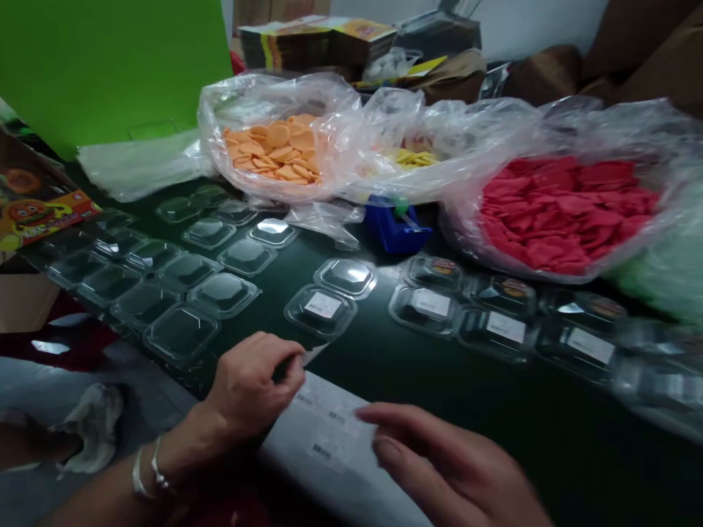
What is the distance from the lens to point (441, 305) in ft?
1.202

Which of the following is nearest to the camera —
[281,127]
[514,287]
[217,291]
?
[217,291]

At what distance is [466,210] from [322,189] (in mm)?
243

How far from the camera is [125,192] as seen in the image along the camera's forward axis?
1.275 feet

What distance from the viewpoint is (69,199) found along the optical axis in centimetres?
28.3

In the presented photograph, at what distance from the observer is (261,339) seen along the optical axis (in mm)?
211

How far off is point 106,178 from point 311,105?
1.907ft

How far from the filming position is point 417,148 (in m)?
0.615

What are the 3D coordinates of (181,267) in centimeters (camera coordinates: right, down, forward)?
(-27.7, 1.0, 31.7)

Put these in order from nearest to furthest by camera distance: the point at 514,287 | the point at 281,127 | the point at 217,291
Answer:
1. the point at 217,291
2. the point at 514,287
3. the point at 281,127

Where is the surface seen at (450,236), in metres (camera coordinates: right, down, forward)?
(0.167, -0.065, 0.503)

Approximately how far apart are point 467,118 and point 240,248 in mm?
480

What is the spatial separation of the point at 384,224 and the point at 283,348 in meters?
0.332

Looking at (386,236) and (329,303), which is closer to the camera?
(329,303)

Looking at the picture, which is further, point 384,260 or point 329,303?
point 384,260

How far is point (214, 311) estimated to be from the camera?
0.915ft

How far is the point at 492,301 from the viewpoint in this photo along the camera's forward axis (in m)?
0.424

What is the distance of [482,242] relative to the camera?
1.482 feet

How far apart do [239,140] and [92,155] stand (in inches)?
16.24

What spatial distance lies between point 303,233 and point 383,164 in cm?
20.2

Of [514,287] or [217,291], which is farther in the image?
[514,287]

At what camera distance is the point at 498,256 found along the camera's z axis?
45.0cm

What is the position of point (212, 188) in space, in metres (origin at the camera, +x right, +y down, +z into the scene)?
(-0.303, -0.226, 0.447)
